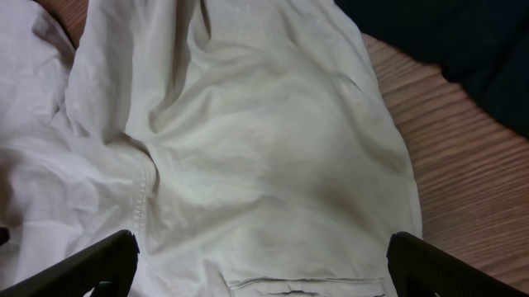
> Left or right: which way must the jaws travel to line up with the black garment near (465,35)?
Right
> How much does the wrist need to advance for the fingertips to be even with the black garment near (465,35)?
0.144 m
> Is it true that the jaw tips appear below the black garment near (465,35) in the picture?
Yes
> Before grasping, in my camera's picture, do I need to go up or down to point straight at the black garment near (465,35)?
Up
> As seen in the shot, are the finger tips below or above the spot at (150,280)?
Above
